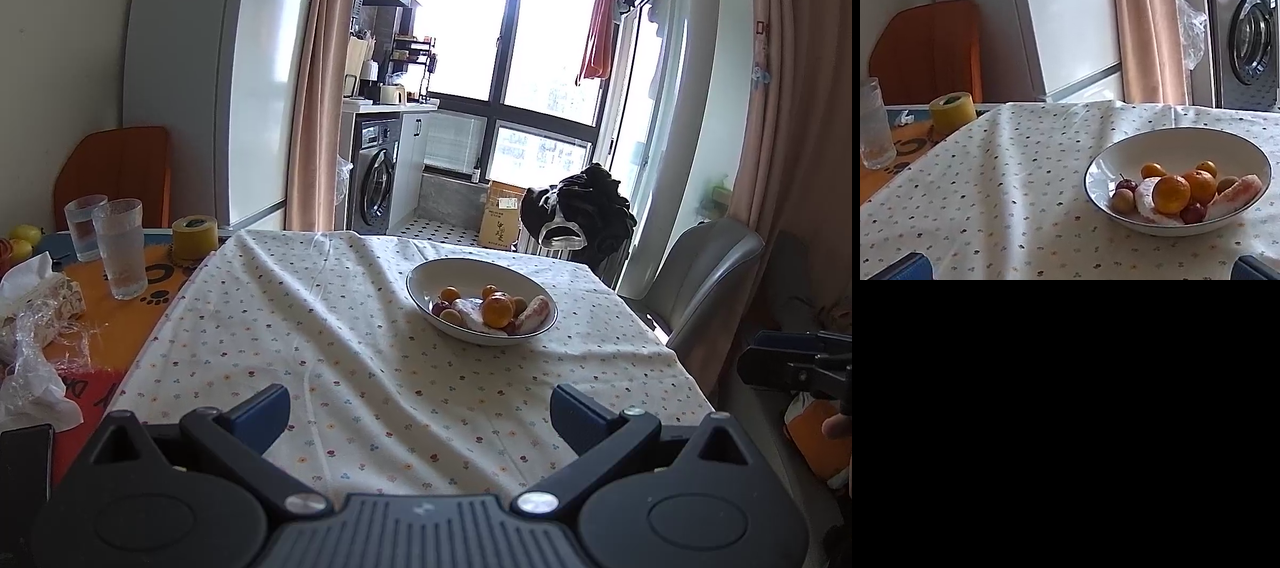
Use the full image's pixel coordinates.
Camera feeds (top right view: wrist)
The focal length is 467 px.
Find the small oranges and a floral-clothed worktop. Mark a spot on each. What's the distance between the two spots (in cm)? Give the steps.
Small oranges: at (1170, 194), depth ~ 44.9 cm
Floral-clothed worktop: at (1041, 265), depth ~ 45.5 cm
Offset across the image ~ 14.6 cm
Depth offset = 45.5 - 44.9 = 0.6 cm
Straight-line distance = sqrt(offset across the image**2 + depth offset**2) = sqrt(14.6**2 + 0.6**2) = 14.6 cm
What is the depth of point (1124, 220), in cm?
43.7
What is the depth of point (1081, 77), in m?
1.417
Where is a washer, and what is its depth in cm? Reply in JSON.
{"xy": [1247, 34], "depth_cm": 198.4}
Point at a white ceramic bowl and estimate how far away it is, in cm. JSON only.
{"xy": [1191, 143], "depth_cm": 57.2}
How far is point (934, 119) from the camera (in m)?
0.807
